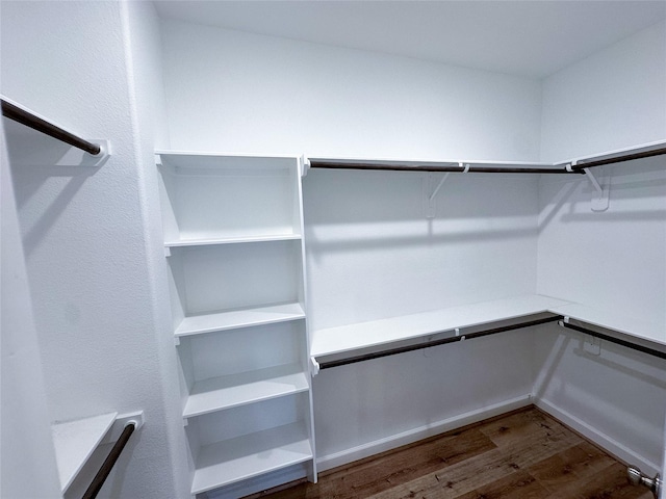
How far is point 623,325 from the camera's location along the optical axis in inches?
57.3

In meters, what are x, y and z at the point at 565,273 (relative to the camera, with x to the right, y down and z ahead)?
(1.67, 0.18, 1.92)

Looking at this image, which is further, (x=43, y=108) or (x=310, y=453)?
(x=310, y=453)

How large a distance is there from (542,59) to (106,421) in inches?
114

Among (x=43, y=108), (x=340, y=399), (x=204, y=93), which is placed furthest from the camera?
(x=340, y=399)

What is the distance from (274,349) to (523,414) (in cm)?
206

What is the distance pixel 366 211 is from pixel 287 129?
2.10 ft

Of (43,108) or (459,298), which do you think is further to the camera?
(459,298)

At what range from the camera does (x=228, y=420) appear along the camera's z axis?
4.80 ft

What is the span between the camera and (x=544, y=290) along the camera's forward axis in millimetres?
2047

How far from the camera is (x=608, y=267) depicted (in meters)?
1.69

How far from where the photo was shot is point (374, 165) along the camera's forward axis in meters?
1.32

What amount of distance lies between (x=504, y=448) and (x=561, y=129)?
2.24 metres

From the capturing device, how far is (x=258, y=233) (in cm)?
143

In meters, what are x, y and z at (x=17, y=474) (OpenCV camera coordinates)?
(-0.40, 0.28, 0.34)

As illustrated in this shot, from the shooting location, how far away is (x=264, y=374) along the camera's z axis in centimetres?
143

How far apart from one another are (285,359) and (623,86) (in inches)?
98.8

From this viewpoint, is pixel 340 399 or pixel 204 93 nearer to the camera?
pixel 204 93

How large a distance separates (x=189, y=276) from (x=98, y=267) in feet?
1.42

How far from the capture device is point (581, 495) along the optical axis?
149 cm

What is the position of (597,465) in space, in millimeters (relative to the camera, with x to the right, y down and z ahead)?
(1646, 1342, 1659)

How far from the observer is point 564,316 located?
168 cm

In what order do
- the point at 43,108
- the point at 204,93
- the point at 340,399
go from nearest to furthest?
the point at 43,108 → the point at 204,93 → the point at 340,399
